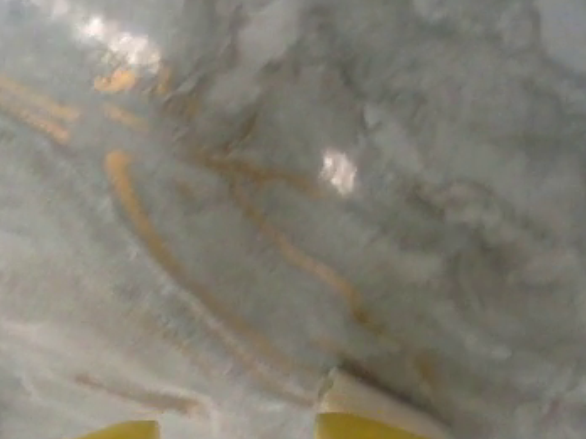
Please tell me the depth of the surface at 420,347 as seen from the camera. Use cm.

approx. 9.6 cm

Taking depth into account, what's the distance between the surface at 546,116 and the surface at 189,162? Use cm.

approx. 4.1 cm

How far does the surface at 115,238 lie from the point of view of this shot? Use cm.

approx. 9.2 cm

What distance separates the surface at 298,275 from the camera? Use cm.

approx. 9.1 cm

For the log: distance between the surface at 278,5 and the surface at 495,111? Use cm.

approx. 2.6 cm

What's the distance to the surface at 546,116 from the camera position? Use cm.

approx. 7.1 cm

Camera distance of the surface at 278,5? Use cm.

approx. 6.8 cm

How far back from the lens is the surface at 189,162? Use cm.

approx. 8.2 cm

